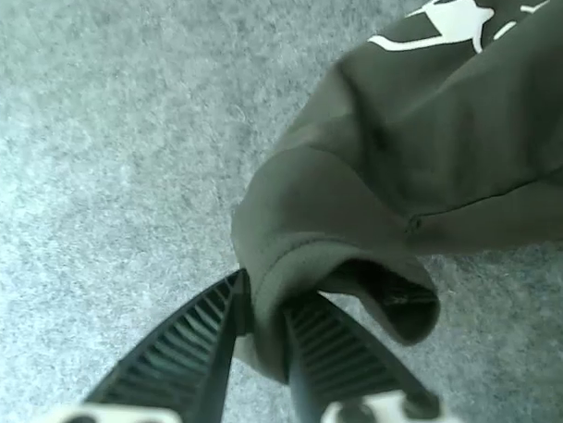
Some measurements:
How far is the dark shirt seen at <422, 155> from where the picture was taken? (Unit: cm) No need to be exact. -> 18 centimetres.
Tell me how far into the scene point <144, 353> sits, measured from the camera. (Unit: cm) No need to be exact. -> 9 centimetres.
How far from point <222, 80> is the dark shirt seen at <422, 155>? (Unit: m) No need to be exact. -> 0.13 metres.
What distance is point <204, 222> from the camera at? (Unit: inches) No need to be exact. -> 10 inches.
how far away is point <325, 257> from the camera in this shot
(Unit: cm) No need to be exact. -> 12 centimetres.
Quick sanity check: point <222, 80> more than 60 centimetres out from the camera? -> No.
